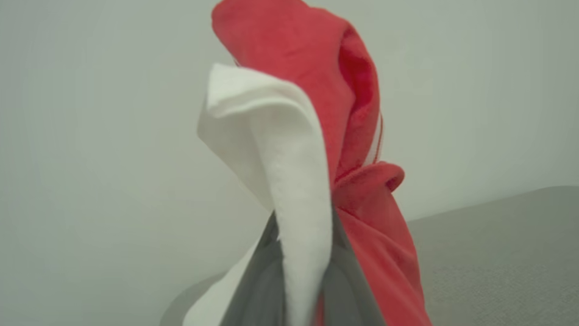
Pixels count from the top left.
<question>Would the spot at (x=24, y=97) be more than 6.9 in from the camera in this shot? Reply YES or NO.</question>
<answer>YES.</answer>
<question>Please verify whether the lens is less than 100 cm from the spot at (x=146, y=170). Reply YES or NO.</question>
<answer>YES.</answer>
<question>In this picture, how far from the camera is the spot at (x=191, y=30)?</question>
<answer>About 46.4 cm.</answer>
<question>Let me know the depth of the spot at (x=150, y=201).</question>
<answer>About 51.0 cm.</answer>
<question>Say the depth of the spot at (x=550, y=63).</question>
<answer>About 58.8 cm.</answer>
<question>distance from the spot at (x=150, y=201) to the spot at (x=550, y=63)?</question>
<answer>About 83.0 cm.</answer>
